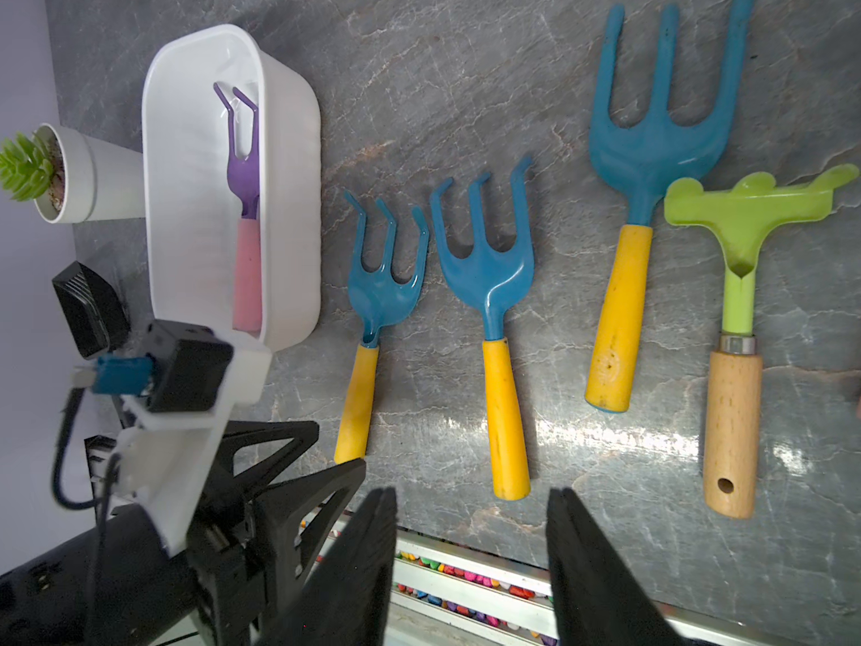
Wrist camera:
The wooden handle at (731, 453) appears at a camera distance of 20 centimeters.
Taken left-right from the claw, the wooden handle at (731, 453) is located 14 centimeters right.
